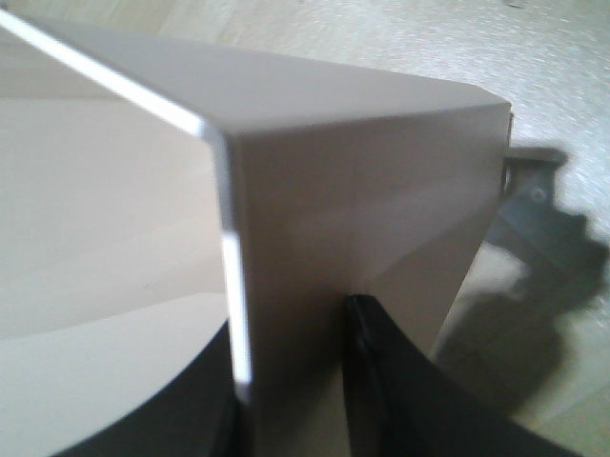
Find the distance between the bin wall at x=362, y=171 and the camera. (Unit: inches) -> 3.5
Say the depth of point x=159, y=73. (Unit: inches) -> 3.1
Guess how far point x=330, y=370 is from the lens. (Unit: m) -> 0.101
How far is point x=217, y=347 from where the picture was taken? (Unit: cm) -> 8.4
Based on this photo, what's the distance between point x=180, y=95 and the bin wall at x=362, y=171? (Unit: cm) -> 3.7
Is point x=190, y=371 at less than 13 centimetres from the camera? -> yep
